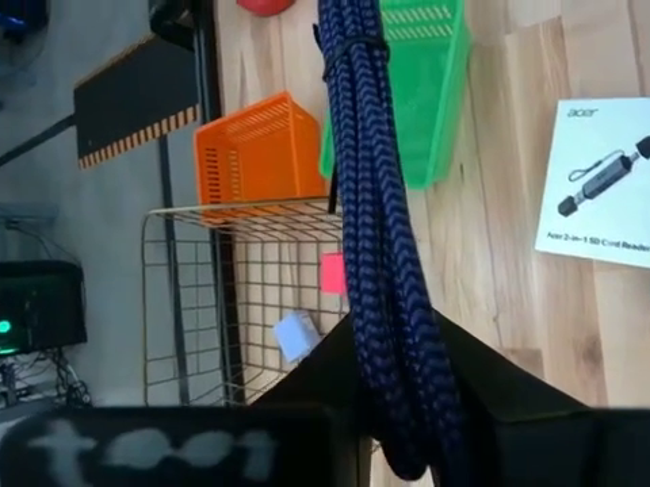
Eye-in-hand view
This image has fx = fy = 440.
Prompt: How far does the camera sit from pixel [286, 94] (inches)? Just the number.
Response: 16.9

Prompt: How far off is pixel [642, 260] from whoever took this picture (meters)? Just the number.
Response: 0.284

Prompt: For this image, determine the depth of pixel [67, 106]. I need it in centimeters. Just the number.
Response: 279.2

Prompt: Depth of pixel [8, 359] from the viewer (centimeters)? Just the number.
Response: 249.4

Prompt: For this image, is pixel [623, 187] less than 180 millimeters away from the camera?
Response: no

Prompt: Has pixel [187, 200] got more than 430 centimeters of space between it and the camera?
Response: no

